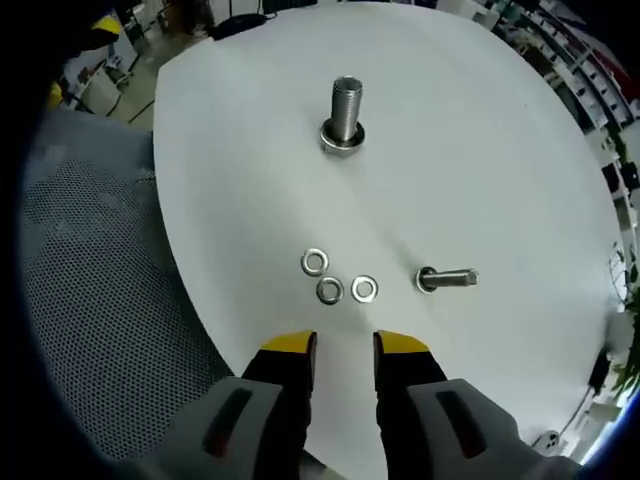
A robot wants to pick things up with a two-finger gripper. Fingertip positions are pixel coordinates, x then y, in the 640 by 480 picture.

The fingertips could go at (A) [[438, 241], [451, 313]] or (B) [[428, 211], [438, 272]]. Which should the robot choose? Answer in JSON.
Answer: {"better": "A", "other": "finger_hits_object"}

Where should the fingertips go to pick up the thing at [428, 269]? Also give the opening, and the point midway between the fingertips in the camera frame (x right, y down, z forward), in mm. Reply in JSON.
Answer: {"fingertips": [[444, 255], [444, 302]], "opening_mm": 30, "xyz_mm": [67, 24, 117]}

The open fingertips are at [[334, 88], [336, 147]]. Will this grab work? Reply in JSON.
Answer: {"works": true}

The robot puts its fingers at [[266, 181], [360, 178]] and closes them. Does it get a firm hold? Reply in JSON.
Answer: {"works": false, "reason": "misses"}

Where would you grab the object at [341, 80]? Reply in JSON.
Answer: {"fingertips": [[303, 104], [386, 129]]}

